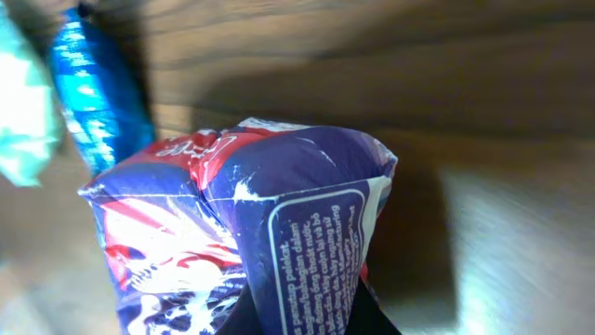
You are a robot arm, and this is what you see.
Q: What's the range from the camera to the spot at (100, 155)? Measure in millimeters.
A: 161mm
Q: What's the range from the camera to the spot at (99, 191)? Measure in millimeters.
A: 110mm
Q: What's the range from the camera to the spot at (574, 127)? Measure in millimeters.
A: 81mm
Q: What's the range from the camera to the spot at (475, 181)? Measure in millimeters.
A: 97mm
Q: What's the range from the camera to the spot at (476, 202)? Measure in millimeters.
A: 99mm
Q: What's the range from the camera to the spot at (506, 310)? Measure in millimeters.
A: 104mm
